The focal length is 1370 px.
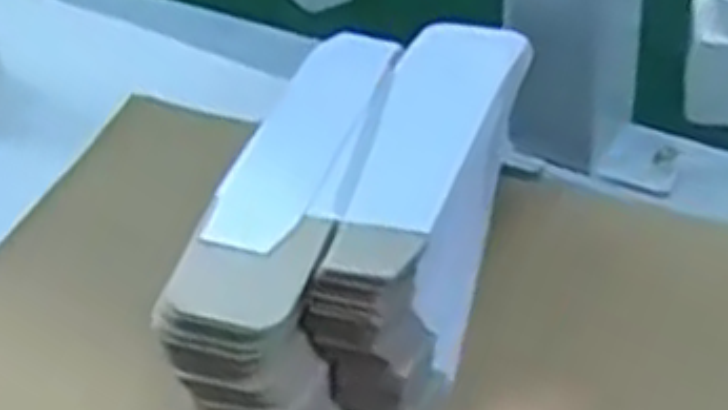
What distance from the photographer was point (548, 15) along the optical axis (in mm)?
547

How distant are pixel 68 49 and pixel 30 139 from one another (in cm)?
4.7

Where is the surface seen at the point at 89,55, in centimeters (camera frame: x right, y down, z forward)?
(-13.0, -7.1, 64.0)

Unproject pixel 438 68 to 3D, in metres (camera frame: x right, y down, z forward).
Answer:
(0.027, -0.050, 0.503)

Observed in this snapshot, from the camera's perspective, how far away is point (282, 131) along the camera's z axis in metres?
0.470

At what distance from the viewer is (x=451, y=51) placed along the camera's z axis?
1.684 feet

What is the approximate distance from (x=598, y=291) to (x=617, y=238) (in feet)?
0.082

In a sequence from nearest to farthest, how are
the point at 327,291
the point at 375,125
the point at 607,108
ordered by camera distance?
the point at 327,291
the point at 375,125
the point at 607,108

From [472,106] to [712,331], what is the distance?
20.0 centimetres

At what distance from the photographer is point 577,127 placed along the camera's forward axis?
1.853 feet

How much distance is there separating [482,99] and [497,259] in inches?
4.99

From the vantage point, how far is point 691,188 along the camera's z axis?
1.845ft

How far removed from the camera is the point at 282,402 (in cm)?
43.9

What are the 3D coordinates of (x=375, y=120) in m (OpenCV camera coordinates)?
(0.004, -0.029, 0.479)

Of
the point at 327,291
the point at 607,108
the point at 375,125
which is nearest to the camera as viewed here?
the point at 327,291

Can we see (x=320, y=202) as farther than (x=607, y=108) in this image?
No

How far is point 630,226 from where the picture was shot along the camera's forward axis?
1.981 feet

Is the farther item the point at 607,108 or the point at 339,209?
the point at 607,108

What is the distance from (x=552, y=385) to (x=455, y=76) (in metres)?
0.178

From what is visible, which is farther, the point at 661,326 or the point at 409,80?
the point at 661,326

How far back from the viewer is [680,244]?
23.97 inches

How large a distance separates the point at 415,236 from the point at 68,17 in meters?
0.271

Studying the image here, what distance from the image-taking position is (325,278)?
16.83 inches
